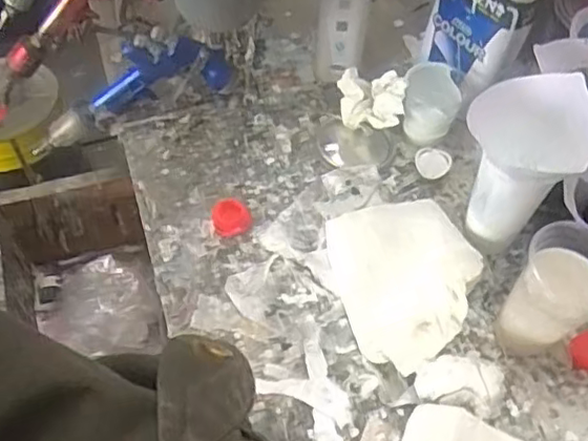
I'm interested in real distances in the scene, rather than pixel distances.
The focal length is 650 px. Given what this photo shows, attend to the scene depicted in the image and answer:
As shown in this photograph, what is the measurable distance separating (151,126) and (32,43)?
0.211 m

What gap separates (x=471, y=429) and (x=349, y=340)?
14.1cm

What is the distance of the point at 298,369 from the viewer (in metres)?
0.614

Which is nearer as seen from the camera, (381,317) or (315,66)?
(381,317)

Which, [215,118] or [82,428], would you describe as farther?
[215,118]

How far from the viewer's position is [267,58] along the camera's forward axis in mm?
892

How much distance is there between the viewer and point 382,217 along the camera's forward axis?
0.679 metres

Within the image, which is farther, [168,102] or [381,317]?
[168,102]

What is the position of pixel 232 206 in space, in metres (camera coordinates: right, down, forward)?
(-0.067, -0.015, 0.705)

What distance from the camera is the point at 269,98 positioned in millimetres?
821

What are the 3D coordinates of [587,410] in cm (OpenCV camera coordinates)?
(27.8, 18.0, 60.5)

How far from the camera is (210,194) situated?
0.736 m

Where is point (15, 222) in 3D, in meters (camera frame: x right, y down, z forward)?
(-0.360, 0.002, 0.846)

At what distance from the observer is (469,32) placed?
744 millimetres

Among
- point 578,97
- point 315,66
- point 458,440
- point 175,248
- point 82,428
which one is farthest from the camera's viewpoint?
point 315,66

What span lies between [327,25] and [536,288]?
422mm

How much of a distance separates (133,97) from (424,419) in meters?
0.513

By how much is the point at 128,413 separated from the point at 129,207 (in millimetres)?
688

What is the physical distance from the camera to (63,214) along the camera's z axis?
2.808ft

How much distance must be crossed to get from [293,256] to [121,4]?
455mm

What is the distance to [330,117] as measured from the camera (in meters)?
0.812

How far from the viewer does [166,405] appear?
25.0 centimetres

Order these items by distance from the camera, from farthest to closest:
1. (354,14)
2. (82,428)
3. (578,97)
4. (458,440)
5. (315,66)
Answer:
1. (315,66)
2. (354,14)
3. (578,97)
4. (458,440)
5. (82,428)
